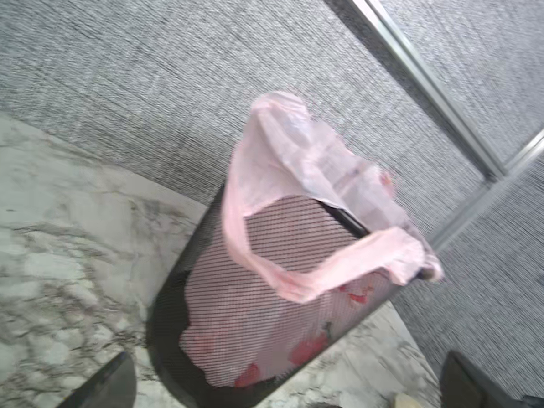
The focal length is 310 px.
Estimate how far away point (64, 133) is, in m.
0.507
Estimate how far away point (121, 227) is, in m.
0.425
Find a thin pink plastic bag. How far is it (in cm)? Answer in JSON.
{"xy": [267, 313], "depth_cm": 26.3}
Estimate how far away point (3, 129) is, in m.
0.418
